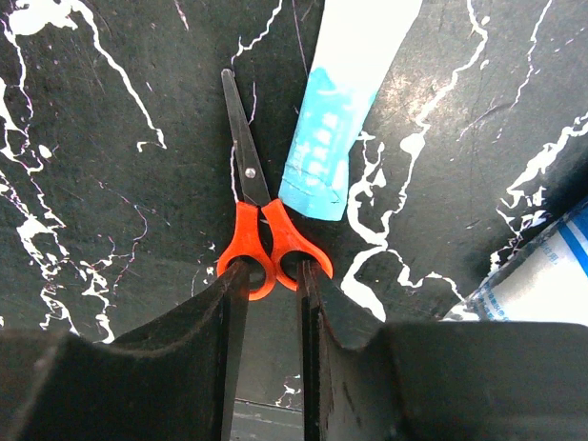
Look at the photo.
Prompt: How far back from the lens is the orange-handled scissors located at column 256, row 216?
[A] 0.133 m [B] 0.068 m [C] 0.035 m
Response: [A] 0.133 m

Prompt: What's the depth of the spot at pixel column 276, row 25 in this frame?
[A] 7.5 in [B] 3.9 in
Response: [B] 3.9 in

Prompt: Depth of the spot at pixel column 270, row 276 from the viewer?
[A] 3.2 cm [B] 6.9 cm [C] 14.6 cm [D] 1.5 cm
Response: [C] 14.6 cm

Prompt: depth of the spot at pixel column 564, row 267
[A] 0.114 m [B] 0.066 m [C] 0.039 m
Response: [A] 0.114 m

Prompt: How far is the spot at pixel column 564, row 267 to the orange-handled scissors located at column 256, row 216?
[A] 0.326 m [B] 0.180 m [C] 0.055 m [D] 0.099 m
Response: [D] 0.099 m

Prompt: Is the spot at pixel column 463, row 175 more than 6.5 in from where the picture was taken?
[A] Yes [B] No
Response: [B] No

